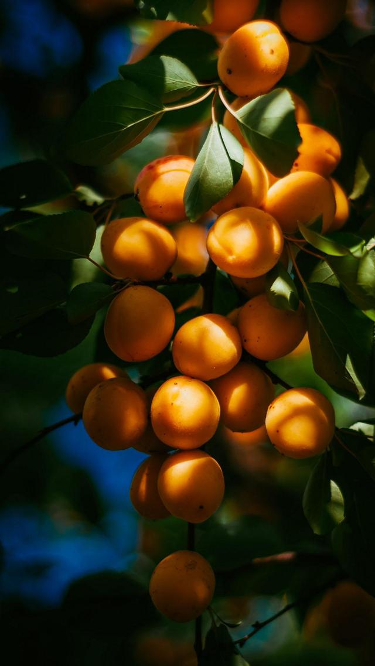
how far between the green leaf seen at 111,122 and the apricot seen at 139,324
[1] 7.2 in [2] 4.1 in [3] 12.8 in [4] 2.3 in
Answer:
2
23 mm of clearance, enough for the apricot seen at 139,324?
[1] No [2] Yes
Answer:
1
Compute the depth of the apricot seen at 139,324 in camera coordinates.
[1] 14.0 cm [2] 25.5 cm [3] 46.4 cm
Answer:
3
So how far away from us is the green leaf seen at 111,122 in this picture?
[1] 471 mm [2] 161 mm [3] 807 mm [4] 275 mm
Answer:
1
